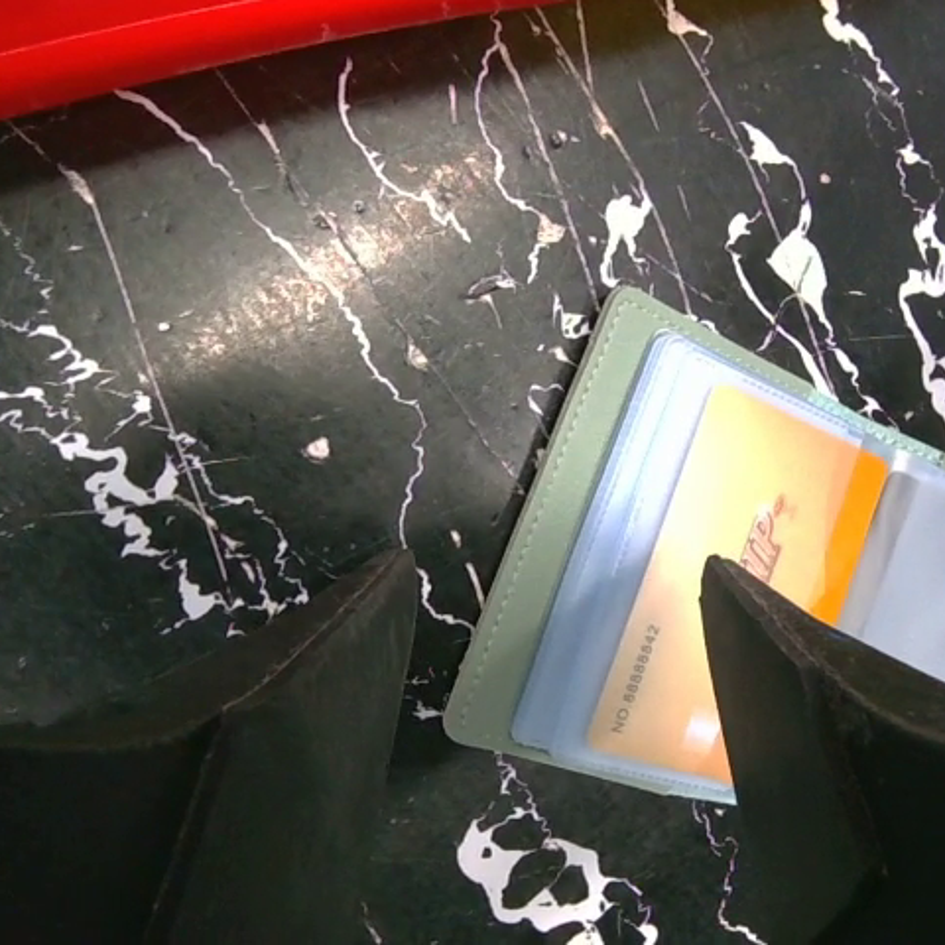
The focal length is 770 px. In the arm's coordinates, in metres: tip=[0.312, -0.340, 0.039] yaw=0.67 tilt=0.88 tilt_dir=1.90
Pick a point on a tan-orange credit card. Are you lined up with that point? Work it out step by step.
Tan-orange credit card: at (774, 493)
Going straight down, the gripper lands at: (519, 555)
Offset right in the image: about 0.059 m
Offset up in the image: about 0.013 m
Image right, in the arm's axes = (cos(yaw), sin(yaw)) = (cos(0.67), sin(0.67)) = (0.784, 0.621)
Image up, in the arm's axes = (-sin(yaw), cos(yaw)) = (-0.621, 0.784)
Move = offset right * image right + offset up * image up = 0.059 * (0.784, 0.621) + 0.013 * (-0.621, 0.784) = (0.038, 0.047) m
Target = tip + move = (0.312, -0.340) + (0.038, 0.047) = (0.350, -0.293) m
Length of the move = sqrt(0.038^2 + 0.047^2) = 0.060 m
Lined up (within 0.02 m)? 0.060 >= 0.02, so no
